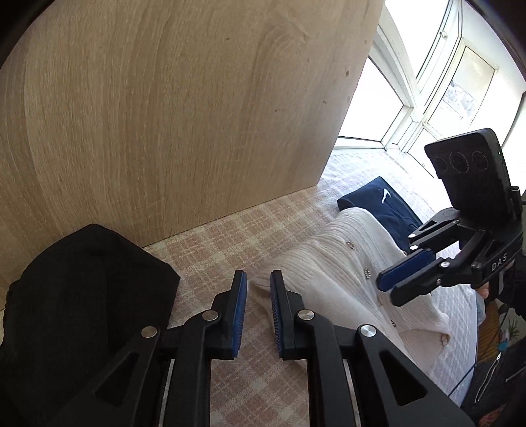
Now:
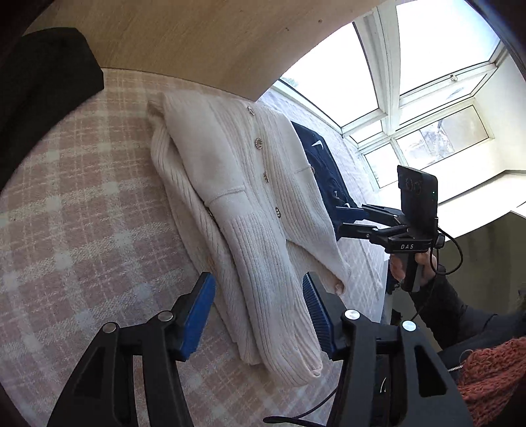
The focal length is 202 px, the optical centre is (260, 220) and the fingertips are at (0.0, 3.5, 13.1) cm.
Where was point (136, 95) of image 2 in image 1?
[219, 267]
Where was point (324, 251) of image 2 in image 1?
[429, 319]
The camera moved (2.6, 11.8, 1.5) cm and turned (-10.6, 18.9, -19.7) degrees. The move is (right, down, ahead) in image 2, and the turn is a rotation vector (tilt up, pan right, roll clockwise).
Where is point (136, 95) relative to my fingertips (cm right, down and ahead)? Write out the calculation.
In image 1: (219, 267)
Lens distortion: too large to triangulate
Depth by eye ≈ 15.3 cm
Right of the camera ≈ -13.2 cm
Down from the camera ≈ -13.3 cm
Offset = (right, down, depth) - fingertips = (-13.2, -13.3, 15.3) - (0.0, 3.5, 13.1) = (-13.2, -16.8, 2.2) cm
If I closed now, would that point be between the fingertips? no
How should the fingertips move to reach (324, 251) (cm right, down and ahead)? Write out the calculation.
In image 1: (429, 319)
Lens distortion: too large to triangulate
Depth by eye ≈ 22.6 cm
Right of the camera ≈ 7.5 cm
Down from the camera ≈ 3.6 cm
Offset = (right, down, depth) - fingertips = (7.5, 3.6, 22.6) - (0.0, 3.5, 13.1) = (7.5, 0.1, 9.5) cm
If I closed now, would that point be between the fingertips? no
